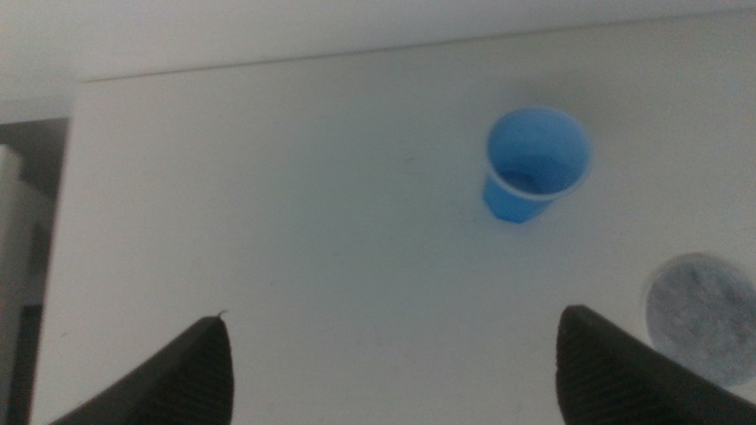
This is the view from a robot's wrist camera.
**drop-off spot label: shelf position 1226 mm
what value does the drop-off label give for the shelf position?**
1226 mm

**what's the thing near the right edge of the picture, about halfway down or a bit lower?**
a round grey disc

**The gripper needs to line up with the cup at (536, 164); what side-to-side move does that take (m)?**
Should be 0.120 m to the right.

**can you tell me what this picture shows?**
a pale tabletop seen from above with a blue cup and a round grey disc on it, and two dark gripper fingers at the bottom.

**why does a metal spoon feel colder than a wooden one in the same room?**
metal conducts heat away from your hand faster than wood does.

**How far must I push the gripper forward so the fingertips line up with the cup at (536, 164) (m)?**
Approximately 0.301 m.

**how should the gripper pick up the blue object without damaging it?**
grip it gently around the sides so it doesn't get squashed or tipped over.

